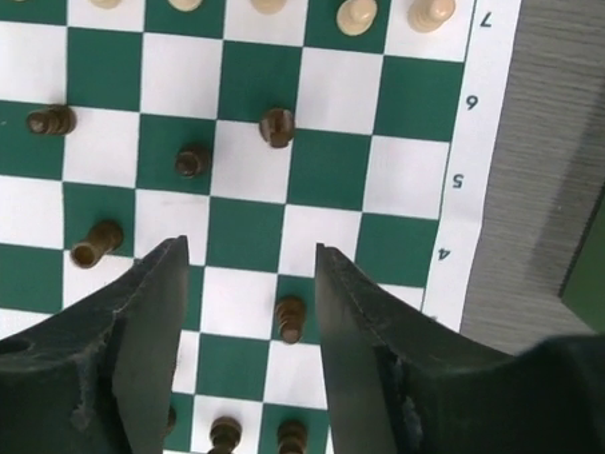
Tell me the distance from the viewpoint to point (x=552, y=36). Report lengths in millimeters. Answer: 238 mm.
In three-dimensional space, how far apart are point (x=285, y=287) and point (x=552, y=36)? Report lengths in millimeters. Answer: 170 mm.
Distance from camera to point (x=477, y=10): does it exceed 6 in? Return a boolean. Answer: True
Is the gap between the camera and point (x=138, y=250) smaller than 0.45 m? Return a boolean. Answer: True
